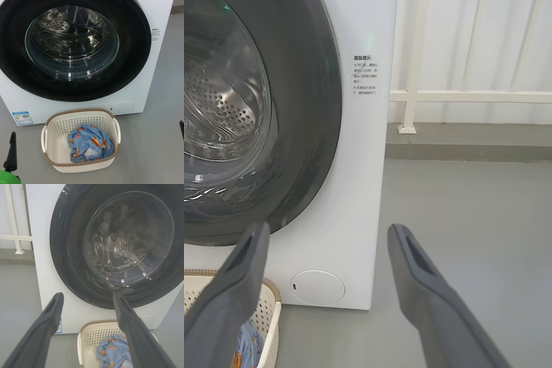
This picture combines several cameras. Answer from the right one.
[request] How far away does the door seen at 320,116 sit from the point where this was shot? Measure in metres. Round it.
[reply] about 0.35 metres
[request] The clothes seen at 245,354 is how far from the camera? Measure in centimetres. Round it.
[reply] about 43 centimetres
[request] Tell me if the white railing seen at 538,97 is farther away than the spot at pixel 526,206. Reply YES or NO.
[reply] YES
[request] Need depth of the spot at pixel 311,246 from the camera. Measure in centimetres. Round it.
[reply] about 51 centimetres
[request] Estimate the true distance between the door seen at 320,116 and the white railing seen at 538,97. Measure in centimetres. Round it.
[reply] about 110 centimetres
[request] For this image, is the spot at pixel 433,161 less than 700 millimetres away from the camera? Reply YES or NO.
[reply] NO
